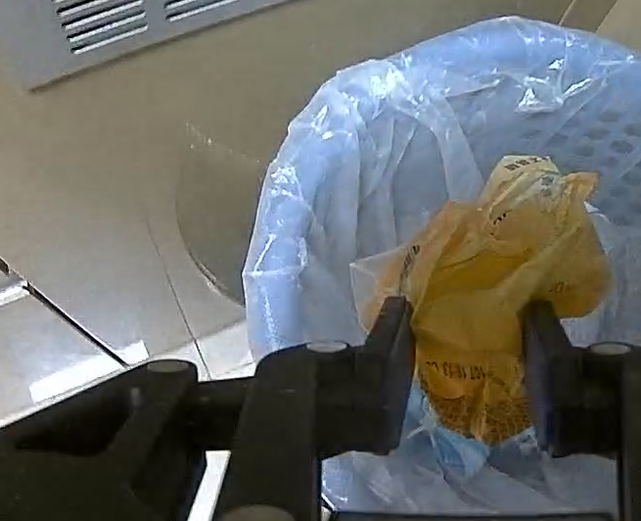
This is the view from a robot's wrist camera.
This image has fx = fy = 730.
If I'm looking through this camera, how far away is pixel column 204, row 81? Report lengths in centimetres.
~30.4 centimetres
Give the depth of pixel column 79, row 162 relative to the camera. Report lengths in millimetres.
~322 millimetres
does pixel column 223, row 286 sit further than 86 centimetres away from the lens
nope
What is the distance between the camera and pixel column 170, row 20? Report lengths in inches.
~10.0 inches
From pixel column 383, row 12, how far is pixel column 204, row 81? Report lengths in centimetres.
~8.5 centimetres
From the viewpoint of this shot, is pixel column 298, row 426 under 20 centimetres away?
yep
